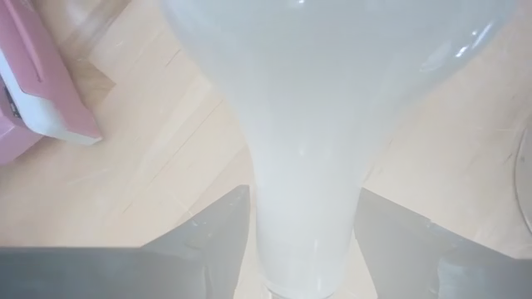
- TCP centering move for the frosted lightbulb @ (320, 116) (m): 0.006 right, 0.037 up
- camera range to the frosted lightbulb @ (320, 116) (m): 0.083
